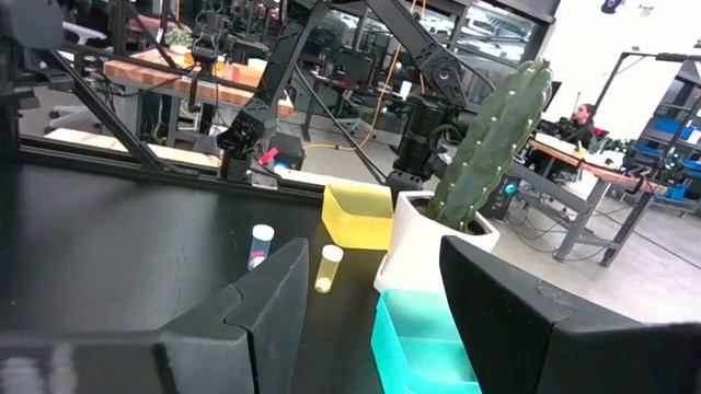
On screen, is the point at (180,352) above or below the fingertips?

below

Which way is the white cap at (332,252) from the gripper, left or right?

left

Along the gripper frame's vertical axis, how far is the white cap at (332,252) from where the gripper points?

down 17 centimetres

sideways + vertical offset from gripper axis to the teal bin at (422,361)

right 7 centimetres, down 27 centimetres

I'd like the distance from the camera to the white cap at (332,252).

46 centimetres

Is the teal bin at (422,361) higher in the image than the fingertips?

no

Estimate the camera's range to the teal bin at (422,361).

41 centimetres

